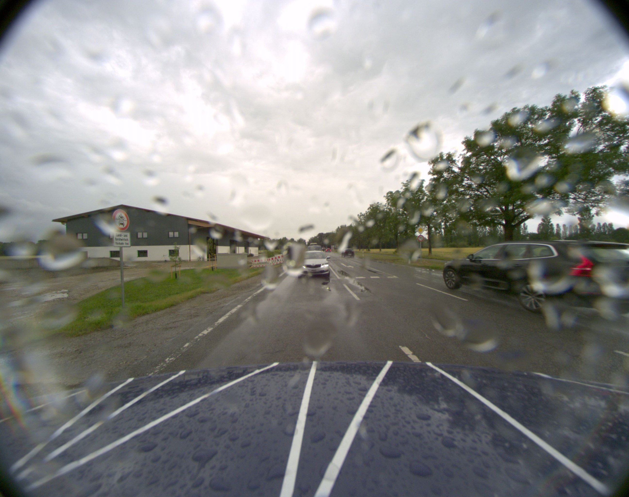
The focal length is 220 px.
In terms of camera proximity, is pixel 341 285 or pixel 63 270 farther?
pixel 63 270

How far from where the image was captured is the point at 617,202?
13.8 m

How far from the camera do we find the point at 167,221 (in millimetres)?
41169

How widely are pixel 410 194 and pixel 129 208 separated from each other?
49.2 m

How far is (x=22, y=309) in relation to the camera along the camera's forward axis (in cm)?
880

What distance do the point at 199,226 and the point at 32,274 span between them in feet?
82.0

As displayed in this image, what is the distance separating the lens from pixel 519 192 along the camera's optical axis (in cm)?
1475

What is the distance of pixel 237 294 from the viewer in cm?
891

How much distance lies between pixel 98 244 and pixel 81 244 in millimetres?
2831

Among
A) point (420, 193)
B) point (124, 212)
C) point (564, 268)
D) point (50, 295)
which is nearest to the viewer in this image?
point (564, 268)

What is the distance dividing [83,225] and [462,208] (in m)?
60.5

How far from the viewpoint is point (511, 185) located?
51.2 feet

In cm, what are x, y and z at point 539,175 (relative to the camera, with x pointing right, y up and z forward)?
(1547, 523, 1528)

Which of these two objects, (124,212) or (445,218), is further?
(124,212)

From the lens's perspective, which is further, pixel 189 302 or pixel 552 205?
pixel 552 205

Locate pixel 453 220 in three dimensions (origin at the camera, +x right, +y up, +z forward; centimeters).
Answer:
(1885, 418, 3024)

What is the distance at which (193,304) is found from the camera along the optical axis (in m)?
7.50

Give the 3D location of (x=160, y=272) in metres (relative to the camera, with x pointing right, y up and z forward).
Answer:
(-15.53, -2.17, 22.11)

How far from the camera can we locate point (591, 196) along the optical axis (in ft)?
47.1

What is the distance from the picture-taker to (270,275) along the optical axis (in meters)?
15.5

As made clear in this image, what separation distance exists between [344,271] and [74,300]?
14.1 m

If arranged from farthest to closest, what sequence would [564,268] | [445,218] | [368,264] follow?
[445,218] → [368,264] → [564,268]

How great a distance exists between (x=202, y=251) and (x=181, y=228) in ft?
21.9
